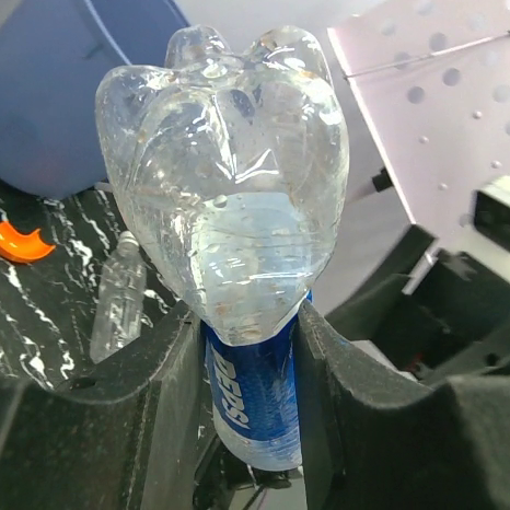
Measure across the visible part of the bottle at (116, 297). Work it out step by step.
Physical size ≈ 6.8 cm
Endpoints: (98, 295), (143, 301)
Size in pixels = √((143 − 98)² + (301 − 295)²) = 45 px
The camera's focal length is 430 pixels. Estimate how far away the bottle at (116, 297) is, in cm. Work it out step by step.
Depth = focal length × physical size / size in pixels = 430 × 6.8 / 45 = 65.0 cm
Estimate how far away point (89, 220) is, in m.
0.673
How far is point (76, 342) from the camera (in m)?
0.564
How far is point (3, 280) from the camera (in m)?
0.511
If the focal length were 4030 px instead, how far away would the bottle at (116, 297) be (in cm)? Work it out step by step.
Depth = focal length × physical size / size in pixels = 4030 × 6.8 / 45 = 609.0 cm
